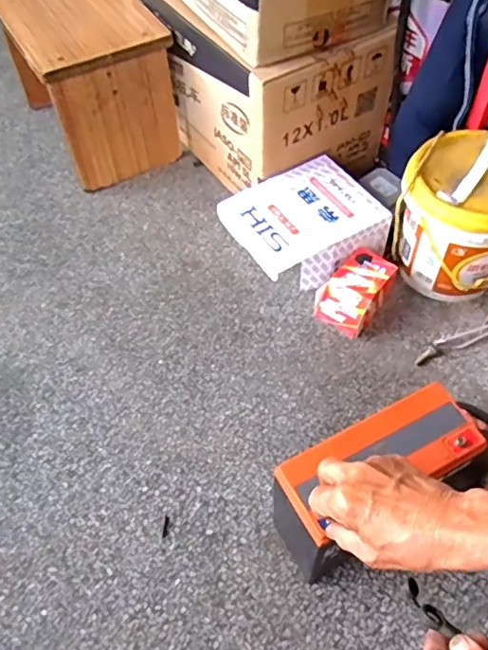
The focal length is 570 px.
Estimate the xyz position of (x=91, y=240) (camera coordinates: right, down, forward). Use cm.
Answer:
(-23.7, -13.1, 89.9)

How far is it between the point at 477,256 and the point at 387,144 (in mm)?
291

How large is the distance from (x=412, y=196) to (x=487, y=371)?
0.816 ft

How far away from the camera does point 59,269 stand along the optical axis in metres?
0.864

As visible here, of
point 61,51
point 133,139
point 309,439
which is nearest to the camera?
point 309,439

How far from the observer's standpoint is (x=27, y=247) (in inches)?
35.15

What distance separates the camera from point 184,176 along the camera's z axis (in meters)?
0.975

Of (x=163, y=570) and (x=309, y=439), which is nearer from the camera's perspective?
(x=163, y=570)

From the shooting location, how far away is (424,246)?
75.3 cm

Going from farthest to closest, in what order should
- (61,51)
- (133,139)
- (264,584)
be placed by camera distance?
(133,139) → (61,51) → (264,584)

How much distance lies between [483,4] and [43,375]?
707mm

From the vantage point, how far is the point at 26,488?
0.667m

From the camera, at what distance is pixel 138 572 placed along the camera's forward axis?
1.992ft

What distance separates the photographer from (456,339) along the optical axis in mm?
768

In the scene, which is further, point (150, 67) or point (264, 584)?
point (150, 67)

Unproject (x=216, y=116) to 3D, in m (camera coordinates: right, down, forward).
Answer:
(-0.041, -0.310, 0.865)

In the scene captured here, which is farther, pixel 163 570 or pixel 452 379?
pixel 452 379

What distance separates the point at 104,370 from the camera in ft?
2.496

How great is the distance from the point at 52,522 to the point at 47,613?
3.72 inches

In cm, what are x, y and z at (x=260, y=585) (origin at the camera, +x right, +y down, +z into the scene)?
(1.7, 27.6, 59.7)

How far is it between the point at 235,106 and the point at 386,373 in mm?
420

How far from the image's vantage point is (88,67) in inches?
31.65

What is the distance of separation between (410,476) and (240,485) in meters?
0.301
